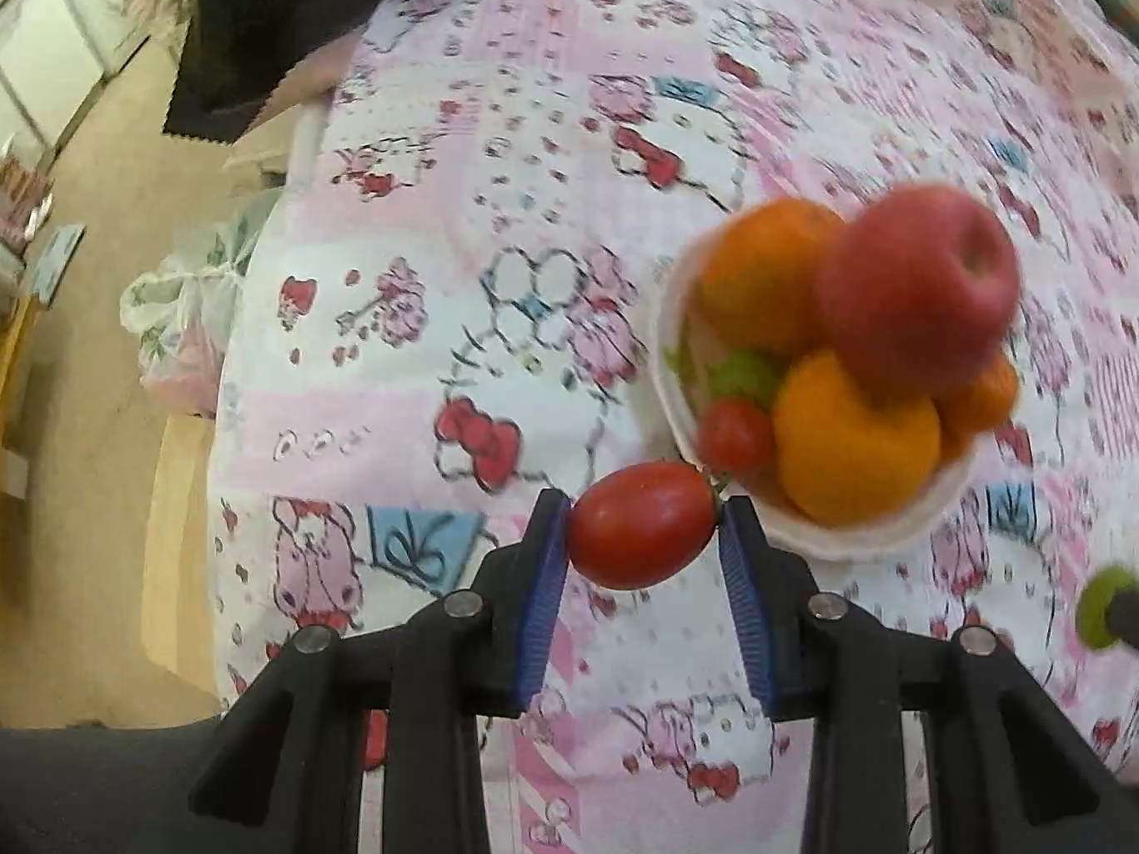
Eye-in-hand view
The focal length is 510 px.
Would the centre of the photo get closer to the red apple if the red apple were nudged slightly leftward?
Yes
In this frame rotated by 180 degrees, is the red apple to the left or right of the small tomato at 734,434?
Left
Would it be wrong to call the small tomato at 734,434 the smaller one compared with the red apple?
No
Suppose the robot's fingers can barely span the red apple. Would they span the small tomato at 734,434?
Yes
